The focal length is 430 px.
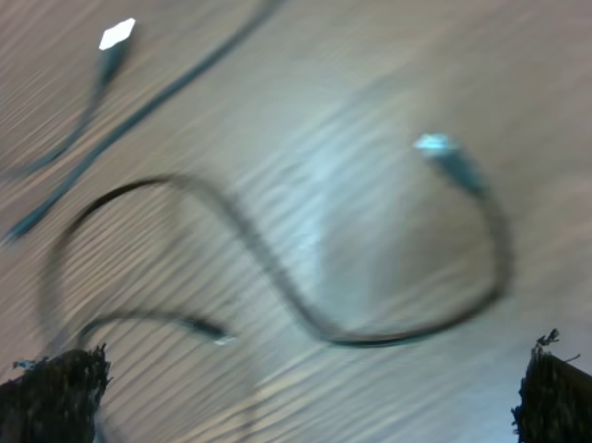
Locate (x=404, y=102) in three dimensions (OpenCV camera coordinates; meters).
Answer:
(0.070, -0.076, 0.271)

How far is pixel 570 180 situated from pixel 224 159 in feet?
0.727

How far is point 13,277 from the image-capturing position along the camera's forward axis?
338mm

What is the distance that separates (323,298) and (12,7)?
0.315m

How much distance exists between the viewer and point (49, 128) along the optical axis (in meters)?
0.325

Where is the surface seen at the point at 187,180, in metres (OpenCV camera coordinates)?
(-0.075, -0.029, 0.304)

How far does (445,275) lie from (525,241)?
0.174ft

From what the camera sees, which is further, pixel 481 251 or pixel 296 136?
pixel 296 136

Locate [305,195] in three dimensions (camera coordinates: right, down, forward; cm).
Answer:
(0.7, -1.8, 28.7)

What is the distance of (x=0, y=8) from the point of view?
12.91 inches

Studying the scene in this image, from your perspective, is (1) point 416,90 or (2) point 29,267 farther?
(2) point 29,267

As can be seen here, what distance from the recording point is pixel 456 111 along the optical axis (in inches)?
10.41

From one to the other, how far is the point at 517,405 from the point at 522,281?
8.0cm

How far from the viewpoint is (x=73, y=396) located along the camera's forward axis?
85 millimetres

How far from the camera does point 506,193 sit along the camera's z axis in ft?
0.856

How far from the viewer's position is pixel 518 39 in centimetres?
25.4

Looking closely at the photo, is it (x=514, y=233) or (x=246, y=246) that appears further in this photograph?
(x=246, y=246)

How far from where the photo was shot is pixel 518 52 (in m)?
0.255

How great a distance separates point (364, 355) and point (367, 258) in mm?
65

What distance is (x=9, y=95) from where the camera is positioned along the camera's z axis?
33.0 cm

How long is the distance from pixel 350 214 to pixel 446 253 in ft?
0.218
